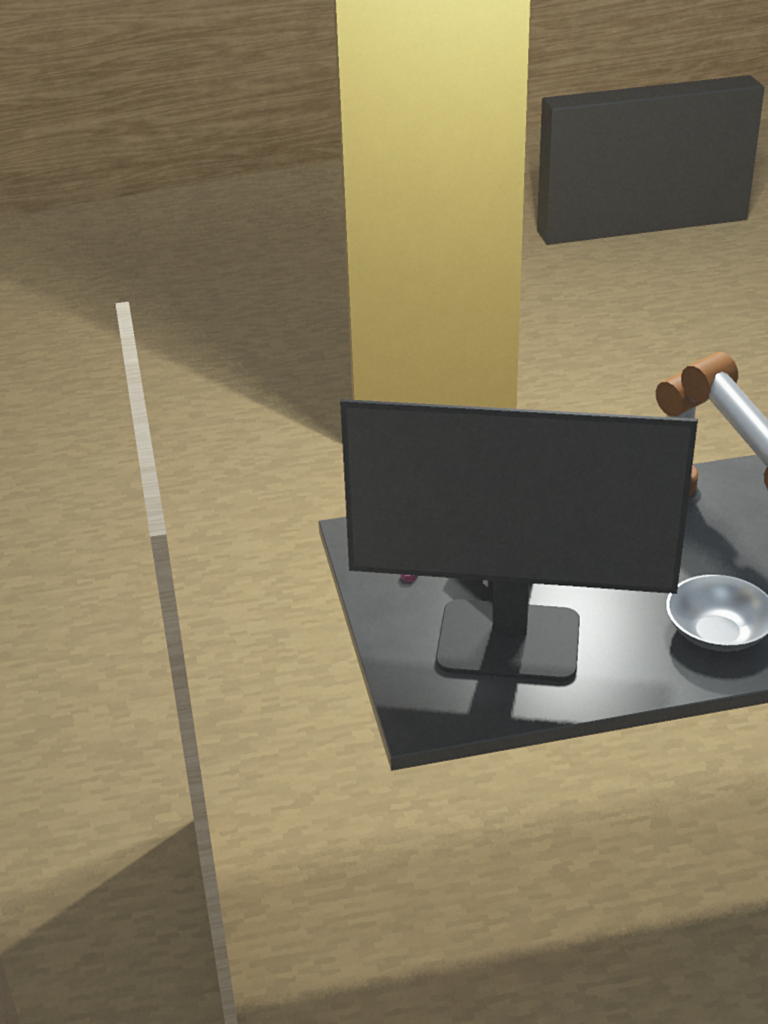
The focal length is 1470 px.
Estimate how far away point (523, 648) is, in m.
2.30
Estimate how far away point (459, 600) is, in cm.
239.9
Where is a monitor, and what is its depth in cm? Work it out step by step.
Location: (515, 516)
Edges: (347, 534), (681, 552)
Apparent size = sqrt((681 - 347)^2 + (552 - 534)^2) = 334 px
Physical size ≈ 50.3 cm
Distance from the camera = focal length * physical size / apparent size = 1470 * 50.3 / 334 = 221.4 cm
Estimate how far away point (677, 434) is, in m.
2.05
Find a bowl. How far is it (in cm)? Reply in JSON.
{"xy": [719, 612], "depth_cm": 236.6}
